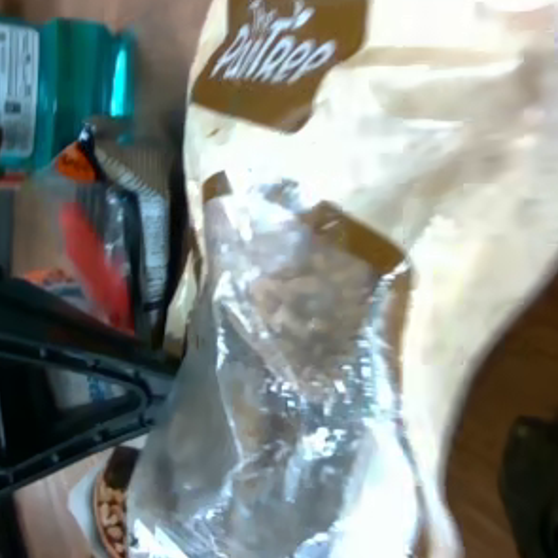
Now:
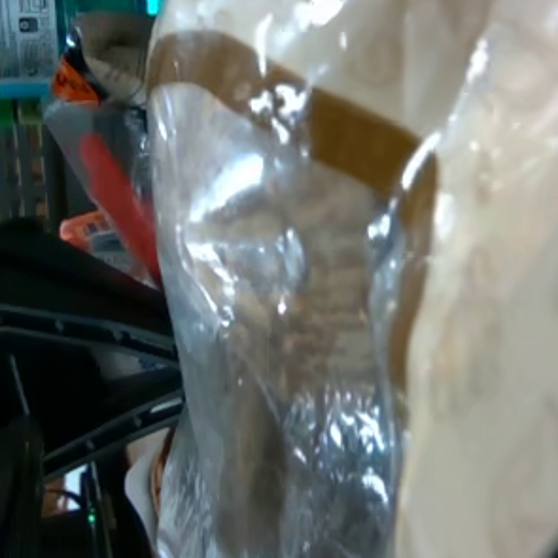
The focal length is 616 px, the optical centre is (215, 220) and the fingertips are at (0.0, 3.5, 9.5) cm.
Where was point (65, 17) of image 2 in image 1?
[45, 105]
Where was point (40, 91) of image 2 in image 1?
[12, 161]
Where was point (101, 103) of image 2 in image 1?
[96, 181]
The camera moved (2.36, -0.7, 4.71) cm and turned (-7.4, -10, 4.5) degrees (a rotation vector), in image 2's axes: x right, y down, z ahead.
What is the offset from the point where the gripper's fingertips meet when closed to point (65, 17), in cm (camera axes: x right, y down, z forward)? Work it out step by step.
Same point in image 1: (45, 105)
Lens distortion: small
Corrected for the turn = (45, 105) rotated by (7.4, 10, -4.5) degrees = (142, 35)
Disparity in x = 142 − 65 = 77 px
Pixels from centre = 142 − 215 = -73 px
Depth = (focal length × move right − pixels from centre × move ahead) ÷ disparity = (616 × 2.36 − (-73) × 4.71) ÷ 77 = (1453.76 − (-343.83)) ÷ 77 = 1797.59 ÷ 77 = 23.3 cm
Right of the camera = (x − centre x) × depth ÷ focal length = (65 − 215) × 23.3 ÷ 616 = -5.7 cm
Down from the camera = (y − centre y) × depth ÷ focal length = (17 − 220) × 23.3 ÷ 616 = -7.7 cm
Offset = (right, down, depth) − fingertips = (-5.7, -7.7, 23.3) − (0.0, 3.5, 9.5) = (-5.7, -11.2, 13.8) cm
Between the fingers? no
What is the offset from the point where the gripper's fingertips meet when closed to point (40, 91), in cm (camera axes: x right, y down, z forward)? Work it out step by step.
Same point in image 1: (12, 161)
Lens distortion: small
Corrected for the turn = (12, 161) rotated by (7.4, 10, -4.5) degrees = (116, 95)
Disparity in x = 116 − 40 = 76 px
Pixels from centre = 116 − 215 = -99 px
Depth = (focal length × move right − pixels from centre × move ahead) ÷ disparity = (616 × 2.36 − (-99) × 4.71) ÷ 76 = (1453.76 − (-466.29)) ÷ 76 = 1920.05 ÷ 76 = 25.3 cm
Right of the camera = (x − centre x) × depth ÷ focal length = (40 − 215) × 25.3 ÷ 616 = -7.2 cm
Down from the camera = (y − centre y) × depth ÷ focal length = (91 − 220) × 25.3 ÷ 616 = -5.3 cm
Offset = (right, down, depth) − fingertips = (-7.2, -5.3, 25.3) − (0.0, 3.5, 9.5) = (-7.2, -8.8, 15.8) cm
Between the fingers? no
